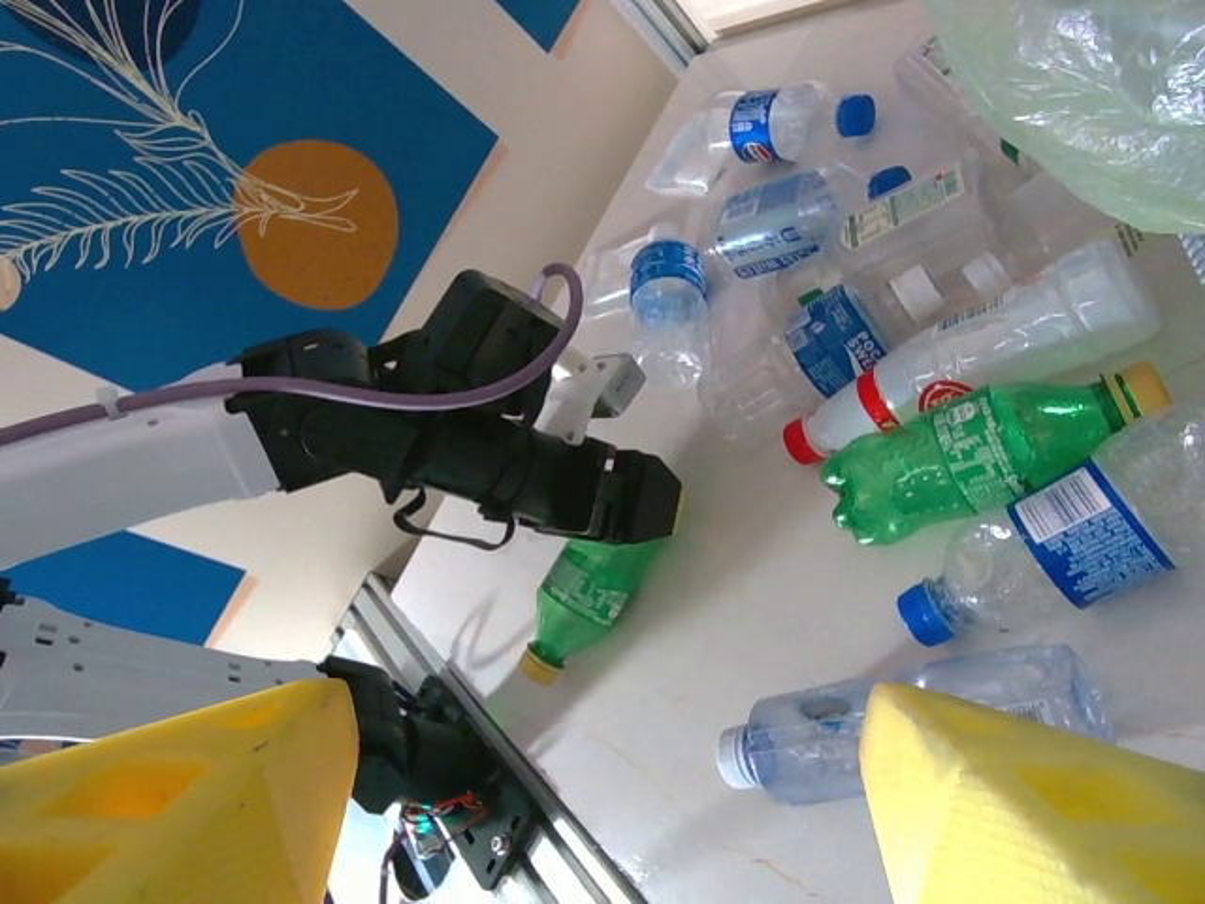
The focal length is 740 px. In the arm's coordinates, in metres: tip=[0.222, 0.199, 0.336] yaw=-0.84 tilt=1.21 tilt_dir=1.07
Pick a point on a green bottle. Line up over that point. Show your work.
Green bottle: pixel (989, 447)
Where the gripper would land: (1151, 895)
Offset right in the picture ≈ 0.011 m (measured parallel to the ground, though from here the point appears left of the landing spot)
Offset up in the picture ≈ 0.181 m
Picture right, in the arm's axes = (cos(yaw), sin(yaw)) = (cos(-0.84), sin(-0.84)) = (0.667, -0.745)
Picture up, in the arm's axes = (-sin(yaw), cos(yaw)) = (0.745, 0.667)
Move = offset right · picture right + offset up · picture up = 0.011 · (0.667, -0.745) + 0.181 · (0.745, 0.667) = (0.142, 0.113) m
Target = tip + move = (0.222, 0.199) + (0.142, 0.113) = (0.364, 0.312) m
Distance to move = √(0.142² + 0.113²) = 0.181 m
Lined up already (within 0.02 m)? 0.181 ≥ 0.02, so no
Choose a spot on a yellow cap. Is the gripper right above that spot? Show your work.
Yellow cap: pixel (1140, 394)
Where the gripper would land: (1151, 895)
Offset right in the picture ≈ 0.075 m
Offset up in the picture ≈ 0.188 m
Picture right, in the arm's axes = (cos(yaw), sin(yaw)) = (cos(-0.84), sin(-0.84)) = (0.667, -0.745)
Picture up, in the arm's axes = (-sin(yaw), cos(yaw)) = (0.745, 0.667)
Move = offset right · picture right + offset up · picture up = 0.075 · (0.667, -0.745) + 0.188 · (0.745, 0.667) = (0.190, 0.070) m
Target = tip + move = (0.222, 0.199) + (0.190, 0.070) = (0.412, 0.269) m
Distance to move = √(0.190² + 0.070²) = 0.202 m
Lined up (within 0.02 m)? 0.202 ≥ 0.02, so no
